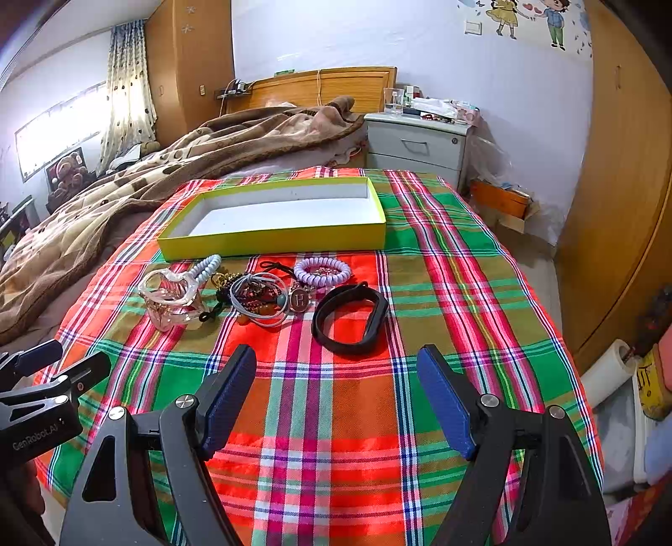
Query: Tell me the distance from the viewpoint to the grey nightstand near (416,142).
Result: 83.5 cm or so.
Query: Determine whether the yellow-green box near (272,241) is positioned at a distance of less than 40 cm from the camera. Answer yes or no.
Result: Yes.
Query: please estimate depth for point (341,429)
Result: Its depth is about 14.2 cm.
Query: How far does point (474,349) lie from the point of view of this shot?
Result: Around 17.9 cm.
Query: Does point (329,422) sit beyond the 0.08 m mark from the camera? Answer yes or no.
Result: Yes.
